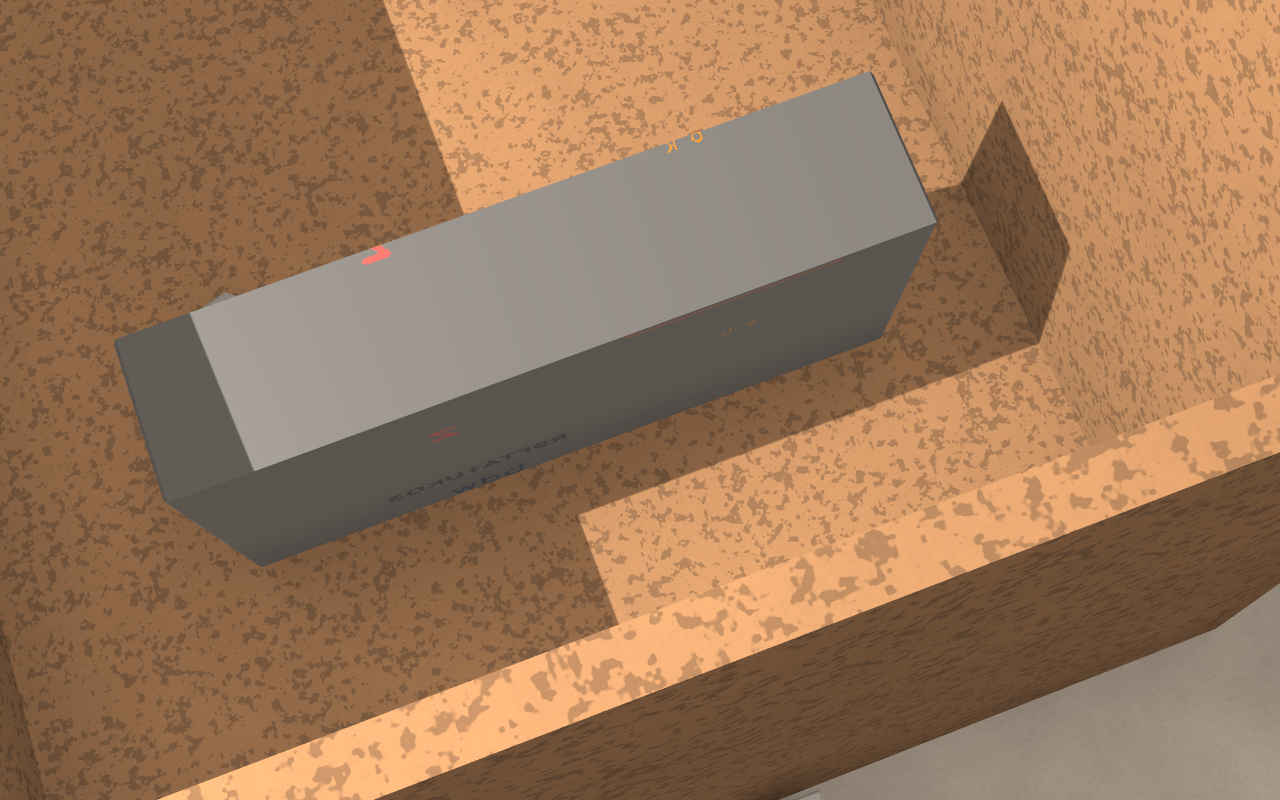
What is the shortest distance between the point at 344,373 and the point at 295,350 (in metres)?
0.012

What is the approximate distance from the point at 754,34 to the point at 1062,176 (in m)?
0.126

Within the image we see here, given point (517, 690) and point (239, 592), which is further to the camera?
point (239, 592)

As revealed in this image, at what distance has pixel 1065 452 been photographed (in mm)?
450

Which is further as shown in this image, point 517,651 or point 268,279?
point 268,279

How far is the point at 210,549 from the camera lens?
0.450 meters

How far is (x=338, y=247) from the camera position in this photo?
1.563 ft

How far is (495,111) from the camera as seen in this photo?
0.489m

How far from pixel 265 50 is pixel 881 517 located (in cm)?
22.2

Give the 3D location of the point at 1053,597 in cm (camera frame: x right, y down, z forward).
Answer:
(6.5, 3.1, 27.2)

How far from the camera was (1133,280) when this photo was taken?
0.381 metres

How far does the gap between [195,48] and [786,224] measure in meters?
0.214

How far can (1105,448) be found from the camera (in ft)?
0.737

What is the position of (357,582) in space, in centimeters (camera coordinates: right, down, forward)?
(-7.3, 4.7, 44.5)

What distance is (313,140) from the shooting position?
19.20 inches

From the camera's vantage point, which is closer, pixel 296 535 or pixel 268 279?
pixel 296 535

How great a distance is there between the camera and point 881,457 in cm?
45.1
